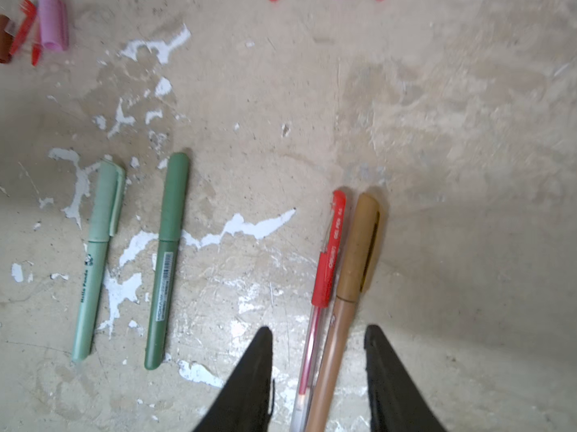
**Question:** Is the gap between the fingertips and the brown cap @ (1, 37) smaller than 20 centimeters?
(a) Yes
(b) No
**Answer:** b

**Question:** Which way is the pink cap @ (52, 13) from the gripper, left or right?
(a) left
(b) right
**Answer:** a

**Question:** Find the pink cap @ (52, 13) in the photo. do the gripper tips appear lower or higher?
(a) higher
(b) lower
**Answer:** b

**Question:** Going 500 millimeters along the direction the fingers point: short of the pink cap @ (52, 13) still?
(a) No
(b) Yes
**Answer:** a

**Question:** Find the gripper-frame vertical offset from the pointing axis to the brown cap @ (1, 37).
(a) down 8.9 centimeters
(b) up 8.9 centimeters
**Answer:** b

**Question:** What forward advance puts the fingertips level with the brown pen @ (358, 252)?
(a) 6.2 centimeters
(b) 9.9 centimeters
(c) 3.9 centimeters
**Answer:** a

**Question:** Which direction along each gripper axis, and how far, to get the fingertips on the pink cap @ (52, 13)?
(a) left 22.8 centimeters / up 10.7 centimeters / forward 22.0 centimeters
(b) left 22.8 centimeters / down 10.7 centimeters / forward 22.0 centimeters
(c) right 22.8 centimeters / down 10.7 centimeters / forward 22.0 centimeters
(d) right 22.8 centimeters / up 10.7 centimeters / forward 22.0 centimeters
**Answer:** a

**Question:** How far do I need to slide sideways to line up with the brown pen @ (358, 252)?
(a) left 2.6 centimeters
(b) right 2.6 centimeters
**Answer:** b

